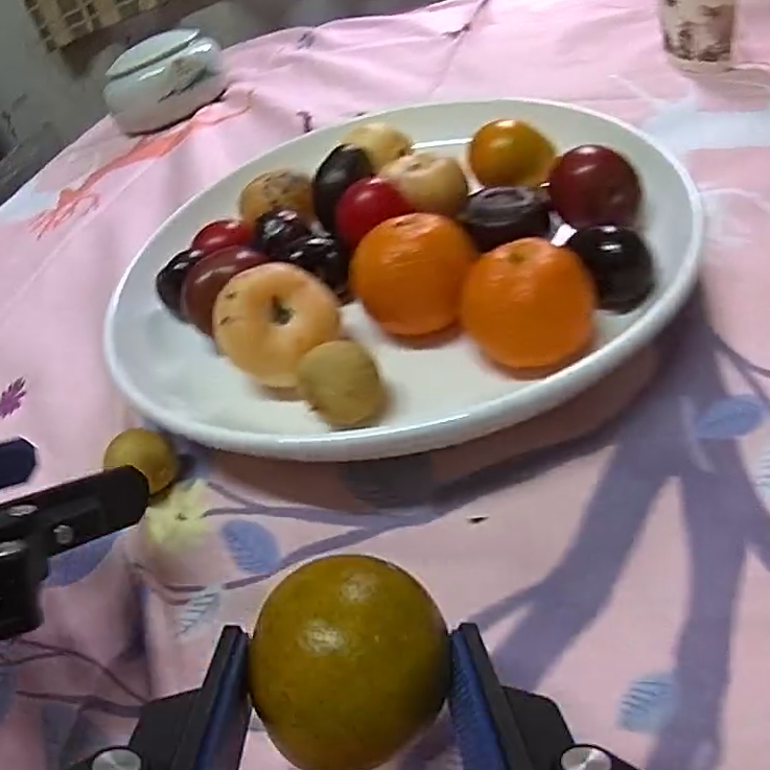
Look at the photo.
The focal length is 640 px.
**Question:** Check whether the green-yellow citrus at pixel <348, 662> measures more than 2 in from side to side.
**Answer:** No.

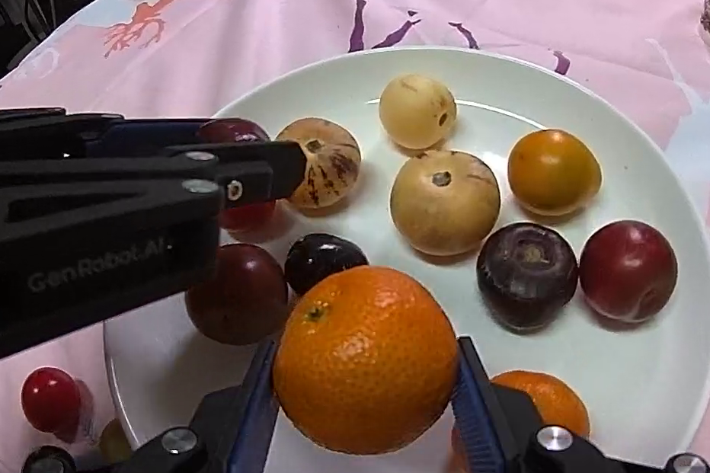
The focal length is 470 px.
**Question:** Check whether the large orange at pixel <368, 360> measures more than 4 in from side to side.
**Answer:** No.

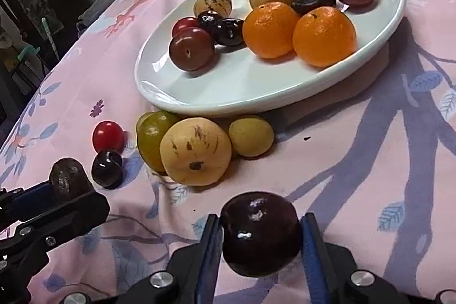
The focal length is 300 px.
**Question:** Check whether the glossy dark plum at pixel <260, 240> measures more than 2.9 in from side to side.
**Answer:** No.

